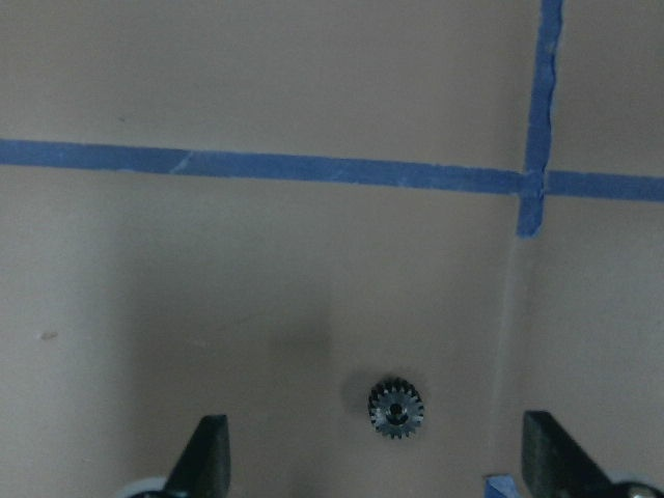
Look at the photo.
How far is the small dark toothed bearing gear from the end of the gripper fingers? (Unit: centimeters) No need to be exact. Estimated at 2 cm.
